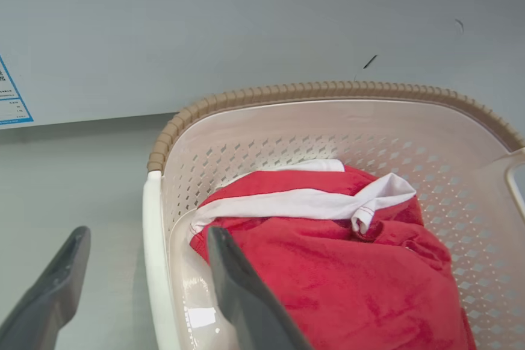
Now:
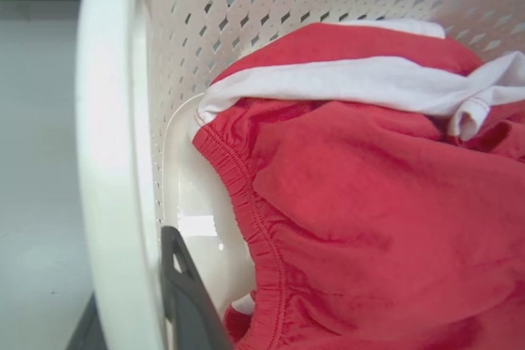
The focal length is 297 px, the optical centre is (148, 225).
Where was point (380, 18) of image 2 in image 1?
[300, 160]
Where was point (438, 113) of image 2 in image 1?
[341, 218]
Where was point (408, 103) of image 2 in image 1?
[322, 213]
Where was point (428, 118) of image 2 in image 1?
[335, 222]
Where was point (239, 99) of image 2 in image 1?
[216, 217]
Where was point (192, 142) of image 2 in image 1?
[189, 244]
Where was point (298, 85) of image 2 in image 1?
[252, 207]
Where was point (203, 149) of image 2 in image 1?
[197, 249]
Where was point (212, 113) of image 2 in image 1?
[200, 226]
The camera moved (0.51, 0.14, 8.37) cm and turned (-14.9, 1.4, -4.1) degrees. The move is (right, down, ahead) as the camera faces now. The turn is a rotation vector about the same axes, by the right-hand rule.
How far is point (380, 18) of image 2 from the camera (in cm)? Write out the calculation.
Match in image 1: (300, 160)
Lens distortion: too large to triangulate
Depth by eye ≈ 16.1 cm
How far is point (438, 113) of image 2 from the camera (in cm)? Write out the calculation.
Match in image 1: (341, 218)
Lens distortion: too large to triangulate
Depth by eye ≈ 13.8 cm
